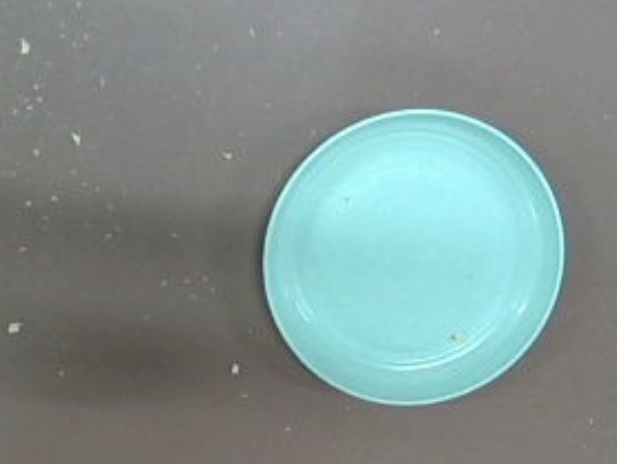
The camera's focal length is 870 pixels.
In this image, is the mint-green plate narrower than 39 centimetres? (Y/N) Y
